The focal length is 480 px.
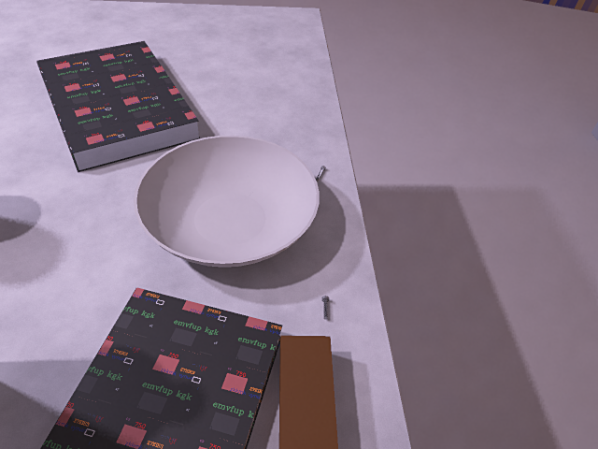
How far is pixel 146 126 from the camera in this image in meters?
0.604

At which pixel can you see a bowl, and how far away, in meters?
(226, 200), 0.561 meters

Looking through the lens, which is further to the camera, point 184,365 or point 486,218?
point 486,218

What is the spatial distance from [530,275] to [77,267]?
1.352 metres

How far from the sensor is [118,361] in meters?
0.401

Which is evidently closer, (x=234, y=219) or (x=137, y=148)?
(x=234, y=219)

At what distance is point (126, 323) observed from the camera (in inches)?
16.77

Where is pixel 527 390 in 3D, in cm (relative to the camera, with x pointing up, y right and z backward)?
(-41.8, 57.6, -121.1)

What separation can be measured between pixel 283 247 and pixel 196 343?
0.392 ft

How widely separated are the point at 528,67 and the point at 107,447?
252.7 cm

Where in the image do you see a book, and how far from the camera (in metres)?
(116,104), 0.633 metres

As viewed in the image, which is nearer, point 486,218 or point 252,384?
point 252,384

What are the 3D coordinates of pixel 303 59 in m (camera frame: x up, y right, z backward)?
(0.275, 0.007, -0.801)

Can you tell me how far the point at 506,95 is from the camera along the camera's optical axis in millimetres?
2154

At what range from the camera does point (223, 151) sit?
1.902 ft

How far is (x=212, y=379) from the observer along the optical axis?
1.299 ft

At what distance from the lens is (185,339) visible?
419mm

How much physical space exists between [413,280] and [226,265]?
106.1 centimetres

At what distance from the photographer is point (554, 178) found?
1.784 meters
